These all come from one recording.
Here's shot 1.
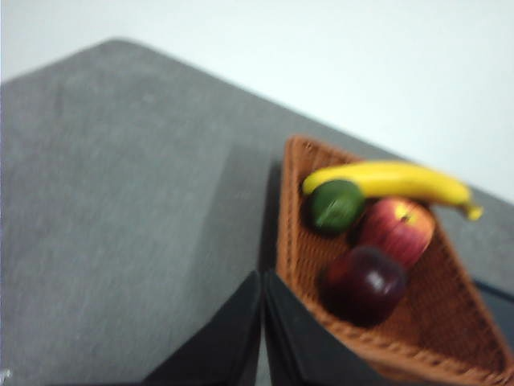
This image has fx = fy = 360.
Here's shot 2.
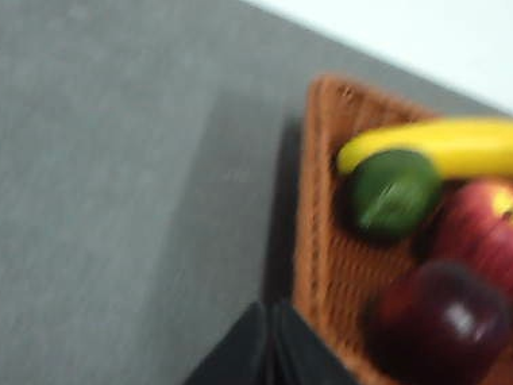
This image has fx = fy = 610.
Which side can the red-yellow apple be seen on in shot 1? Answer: right
